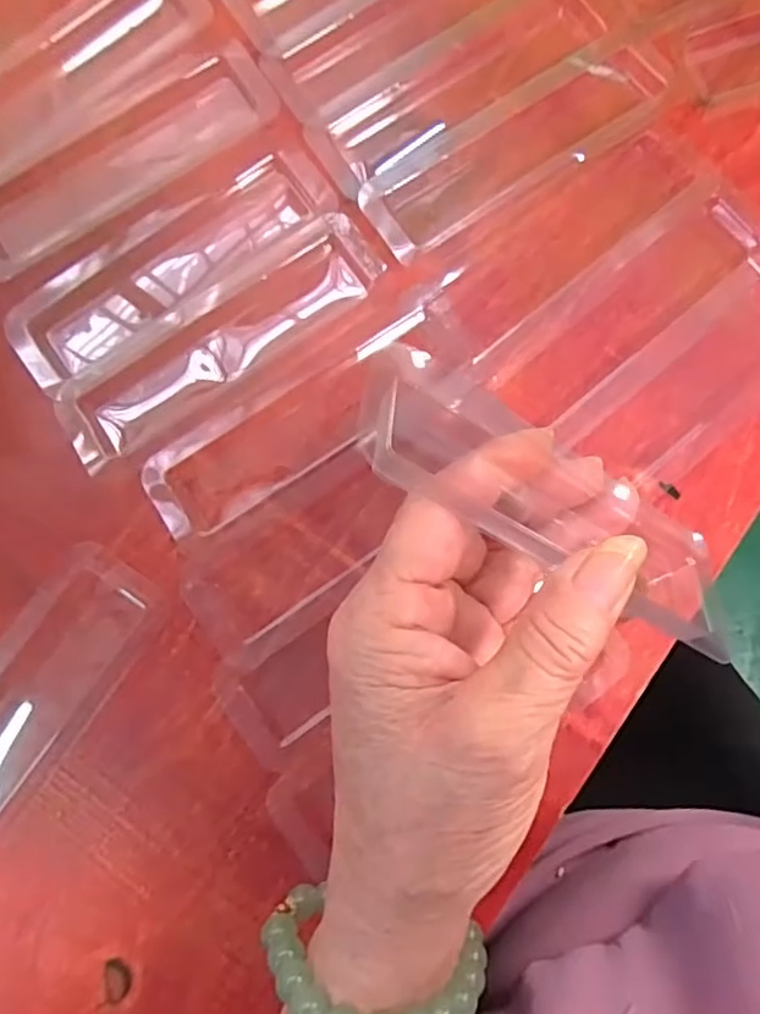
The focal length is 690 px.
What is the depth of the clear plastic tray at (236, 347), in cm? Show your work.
Opposite edges: (71, 433), (362, 237)
Real size ≈ 14.2 cm
Size in pixels = sqrt((362 - 71)^2 + (433 - 237)^2) = 351 px
Depth = focal length * real size / size in pixels = 690 * 14.2 / 351 = 27.9 cm
